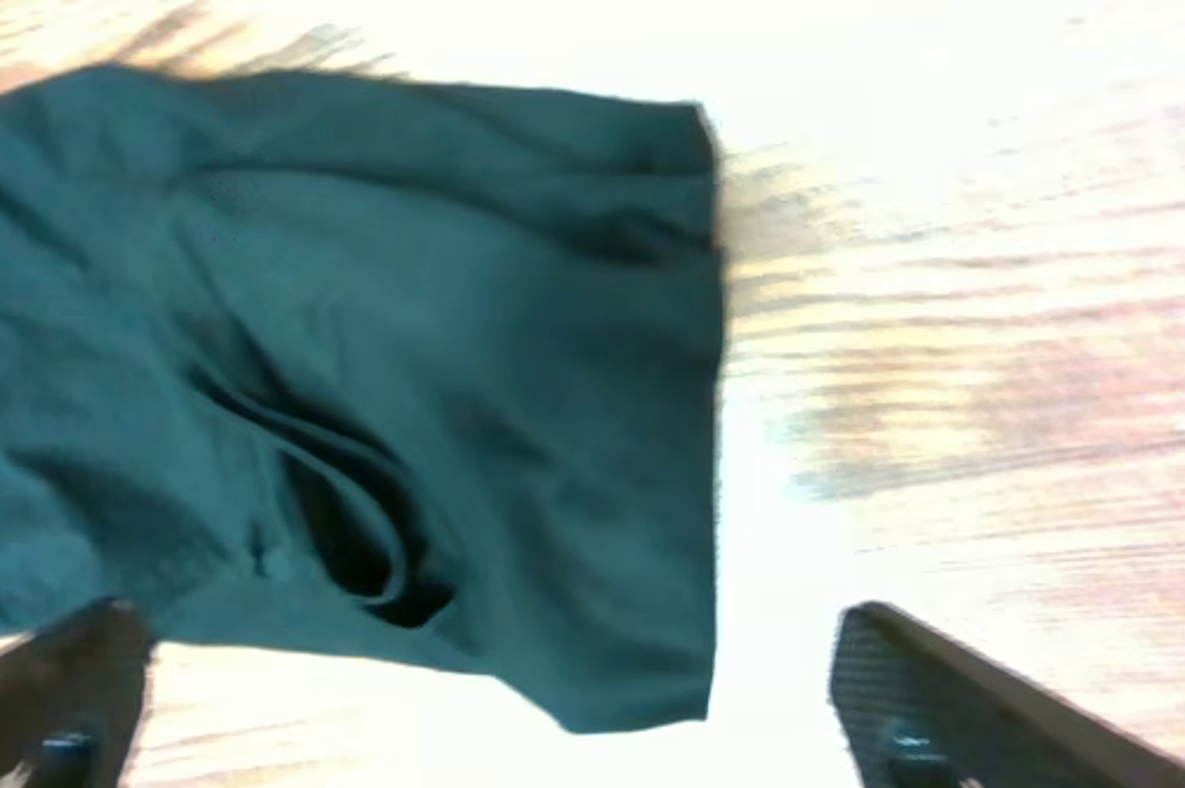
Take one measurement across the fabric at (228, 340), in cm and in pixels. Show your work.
Actual span ≈ 22.3 cm
Endpoints: (221, 643), (235, 79)
Span in pixels = √((235 - 221)² + (643 - 79)²) = 564 px
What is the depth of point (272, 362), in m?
0.27
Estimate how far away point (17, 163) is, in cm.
27.7
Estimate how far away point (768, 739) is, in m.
0.29
